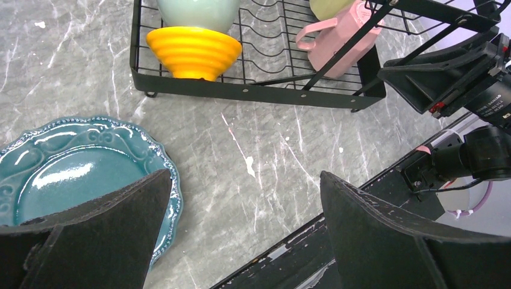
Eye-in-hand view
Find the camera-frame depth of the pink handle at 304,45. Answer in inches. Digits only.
17.7
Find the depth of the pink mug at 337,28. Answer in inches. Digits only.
15.8
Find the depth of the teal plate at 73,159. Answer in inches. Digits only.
12.0
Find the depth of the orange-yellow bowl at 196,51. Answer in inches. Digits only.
12.3
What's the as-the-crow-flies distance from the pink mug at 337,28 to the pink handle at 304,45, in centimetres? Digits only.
6.6
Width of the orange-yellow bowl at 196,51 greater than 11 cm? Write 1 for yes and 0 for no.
0
